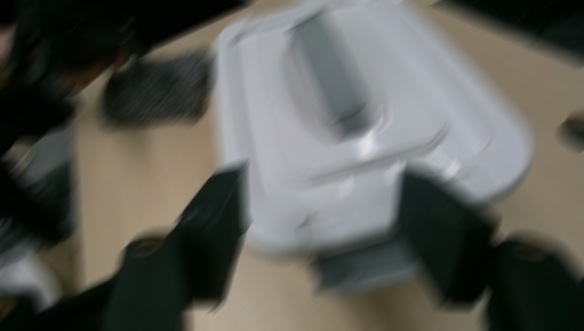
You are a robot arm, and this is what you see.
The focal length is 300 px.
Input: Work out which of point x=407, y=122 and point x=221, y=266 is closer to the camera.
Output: point x=221, y=266
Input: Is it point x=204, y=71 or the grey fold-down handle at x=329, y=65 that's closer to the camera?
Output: grey fold-down handle at x=329, y=65
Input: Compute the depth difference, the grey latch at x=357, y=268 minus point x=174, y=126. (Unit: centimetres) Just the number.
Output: -26.5
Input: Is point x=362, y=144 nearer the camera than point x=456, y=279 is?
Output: No.
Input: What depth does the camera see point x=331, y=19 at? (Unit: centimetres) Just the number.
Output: 26.2
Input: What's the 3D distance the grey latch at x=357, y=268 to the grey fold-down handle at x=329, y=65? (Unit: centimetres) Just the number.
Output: 11.7
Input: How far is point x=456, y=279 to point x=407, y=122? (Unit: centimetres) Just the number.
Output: 12.0
